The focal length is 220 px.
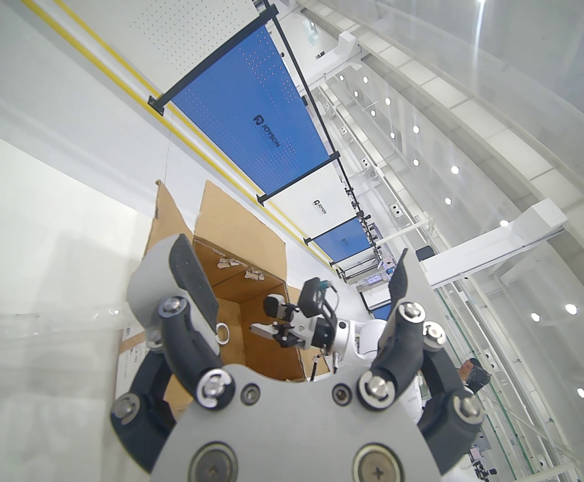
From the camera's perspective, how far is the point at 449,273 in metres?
5.939

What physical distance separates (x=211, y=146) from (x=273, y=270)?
2.150 m

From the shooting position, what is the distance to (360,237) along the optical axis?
4.345 metres

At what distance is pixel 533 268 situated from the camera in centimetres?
611.9

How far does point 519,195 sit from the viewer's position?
5979mm

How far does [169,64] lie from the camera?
151.6 cm

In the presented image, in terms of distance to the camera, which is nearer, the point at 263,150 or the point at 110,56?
the point at 110,56

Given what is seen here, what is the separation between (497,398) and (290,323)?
10465 mm

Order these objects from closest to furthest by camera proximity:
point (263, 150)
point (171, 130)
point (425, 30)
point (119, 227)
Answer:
point (119, 227) < point (171, 130) < point (263, 150) < point (425, 30)

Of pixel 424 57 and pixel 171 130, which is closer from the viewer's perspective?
pixel 171 130

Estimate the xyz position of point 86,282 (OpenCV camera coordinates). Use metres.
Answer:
(-0.331, 0.066, 0.324)

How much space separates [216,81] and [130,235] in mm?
1826

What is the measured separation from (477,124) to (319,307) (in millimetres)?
9095

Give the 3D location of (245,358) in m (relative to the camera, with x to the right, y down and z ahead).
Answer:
(-0.137, 0.306, 0.561)

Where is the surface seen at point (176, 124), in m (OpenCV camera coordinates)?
(-1.067, -1.029, 1.867)

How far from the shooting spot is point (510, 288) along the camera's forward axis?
6931 millimetres

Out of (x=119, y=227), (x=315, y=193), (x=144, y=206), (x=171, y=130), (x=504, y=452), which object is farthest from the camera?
(x=504, y=452)

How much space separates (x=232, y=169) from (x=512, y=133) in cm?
824.5

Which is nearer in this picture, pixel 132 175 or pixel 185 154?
pixel 132 175

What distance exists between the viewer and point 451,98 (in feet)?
23.311

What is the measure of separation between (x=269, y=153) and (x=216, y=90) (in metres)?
0.766

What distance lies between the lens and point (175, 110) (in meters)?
1.909

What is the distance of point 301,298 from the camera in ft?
1.201
